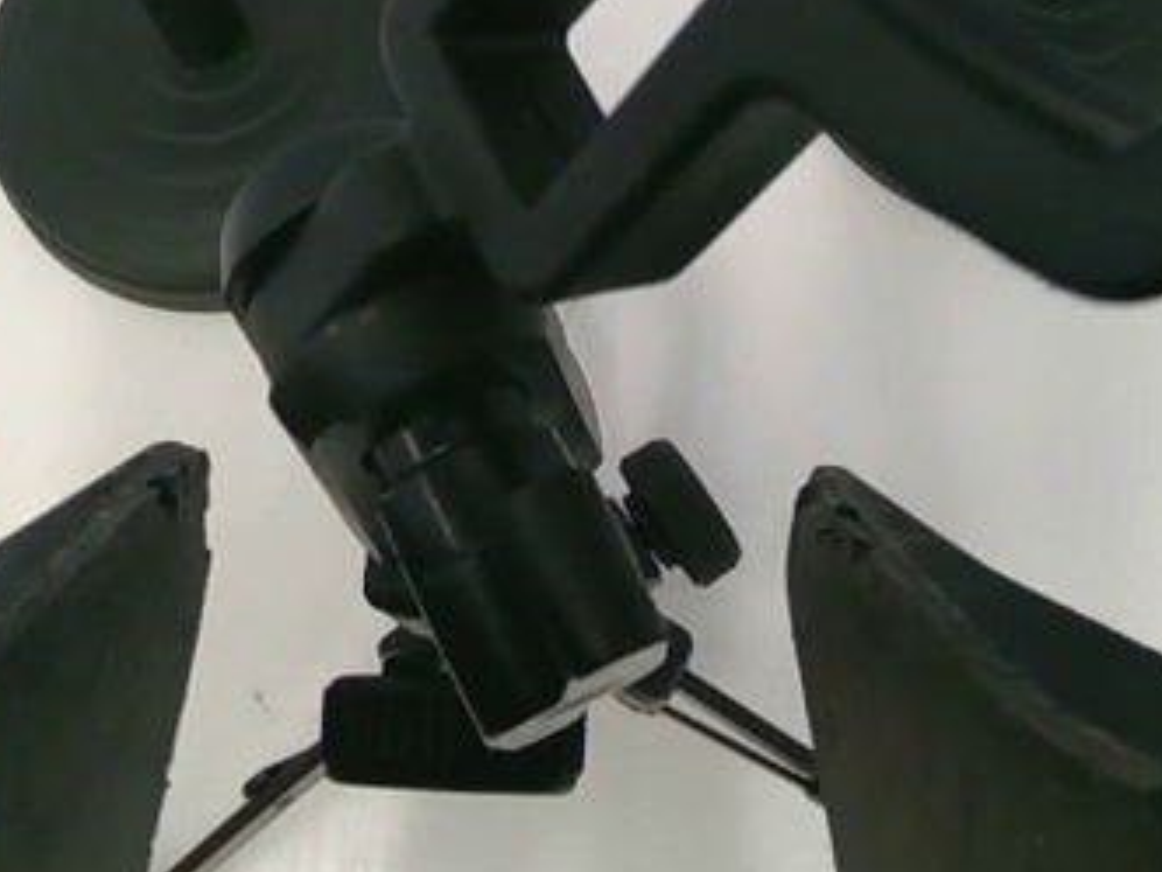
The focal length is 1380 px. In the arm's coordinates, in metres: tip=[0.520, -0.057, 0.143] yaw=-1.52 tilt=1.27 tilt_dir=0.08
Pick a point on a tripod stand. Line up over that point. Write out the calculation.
Tripod stand: pixel (477, 537)
Spot straight below the gripper: (490, 489)
Gap right in the picture ≈ 0.007 m
Gap up in the picture ≈ -0.023 m
Picture right, in the arm's axes = (cos(yaw), sin(yaw)) = (cos(-1.52), sin(-1.52)) = (0.051, -0.999)
Picture up, in the arm's axes = (-sin(yaw), cos(yaw)) = (0.999, 0.051)
Move = gap right · picture right + gap up · picture up = 0.007 · (0.051, -0.999) + (-0.023) · (0.999, 0.051) = (-0.023, -0.008) m
New position = tip + move = (0.520, -0.057) + (-0.023, -0.008) = (0.497, -0.065) m
Distance to move = √((-0.023)² + (-0.008)²) = 0.024 m
Lined up to begin with (within 0.02 m)? 0.024 ≥ 0.02, so no
